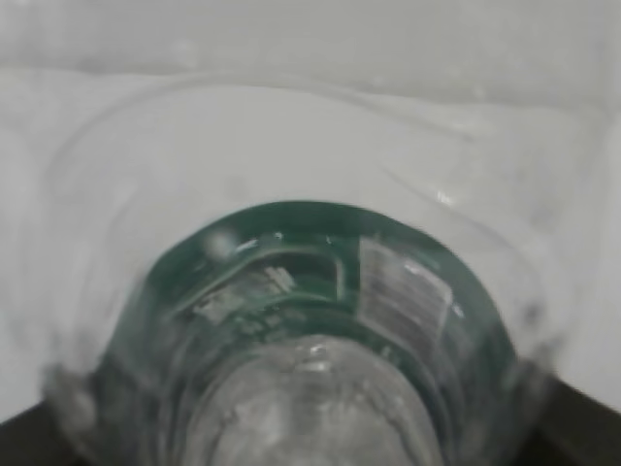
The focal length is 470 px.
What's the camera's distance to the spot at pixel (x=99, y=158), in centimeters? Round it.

Roughly 28 cm.

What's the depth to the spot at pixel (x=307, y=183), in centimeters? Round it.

Its depth is about 26 cm.

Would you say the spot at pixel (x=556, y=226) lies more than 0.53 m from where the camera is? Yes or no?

No

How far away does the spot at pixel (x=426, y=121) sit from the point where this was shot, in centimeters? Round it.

Approximately 32 cm.

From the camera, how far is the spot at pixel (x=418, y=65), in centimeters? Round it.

Depth: 36 cm.

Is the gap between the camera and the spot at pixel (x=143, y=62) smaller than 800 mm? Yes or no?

Yes

